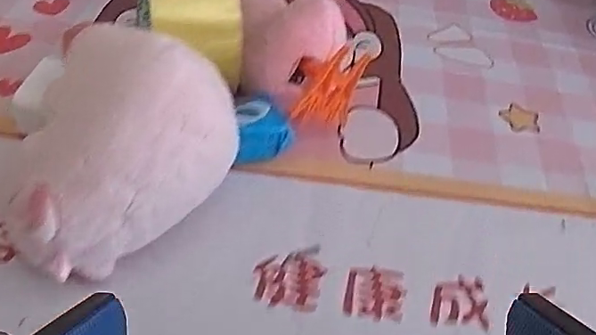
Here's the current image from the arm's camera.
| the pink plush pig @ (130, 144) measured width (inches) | 3.0 |
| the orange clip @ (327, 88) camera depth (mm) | 326 |
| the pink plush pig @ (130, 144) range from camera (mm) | 237 |
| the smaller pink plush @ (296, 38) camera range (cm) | 32.4 |
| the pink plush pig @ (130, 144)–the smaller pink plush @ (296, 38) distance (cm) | 11.7 |
